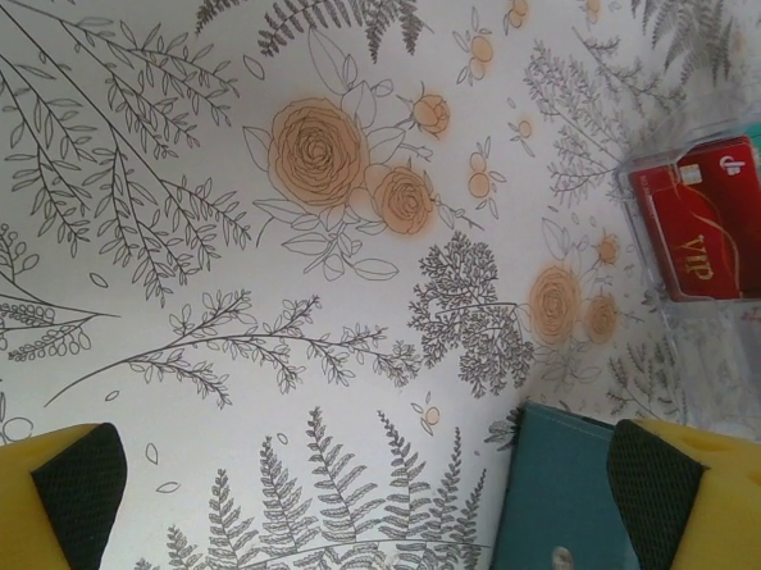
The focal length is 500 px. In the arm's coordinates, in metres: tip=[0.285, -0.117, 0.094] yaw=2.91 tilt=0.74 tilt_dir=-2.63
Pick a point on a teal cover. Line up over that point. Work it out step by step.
Teal cover: at (560, 521)
Spot straight below the gripper: (224, 374)
Offset right in the image ~ 0.129 m
Offset up in the image ~ -0.070 m
Image right, in the arm's axes = (cos(yaw), sin(yaw)) = (cos(2.91), sin(2.91)) = (-0.973, 0.230)
Image up, in the arm's axes = (-sin(yaw), cos(yaw)) = (-0.230, -0.973)
Move = offset right * image right + offset up * image up = 0.129 * (-0.973, 0.230) + (-0.070) * (-0.230, -0.973) = (-0.109, 0.098) m
New position = tip + move = (0.285, -0.117) + (-0.109, 0.098) = (0.176, -0.019) m
Distance to move = sqrt((-0.109)**2 + 0.098**2) = 0.147 m
Lined up before the move (within 0.02 m)? 0.147 >= 0.02, so no
